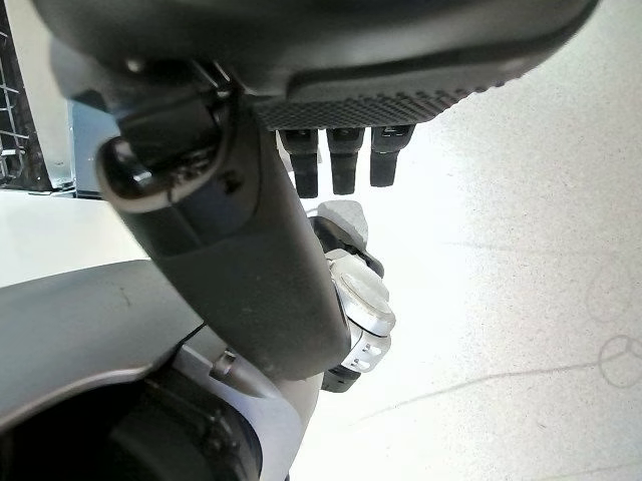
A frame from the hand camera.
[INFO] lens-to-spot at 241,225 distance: 6.4 centimetres
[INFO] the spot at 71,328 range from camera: 10.3 centimetres
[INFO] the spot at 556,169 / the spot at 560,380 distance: 41.6 centimetres
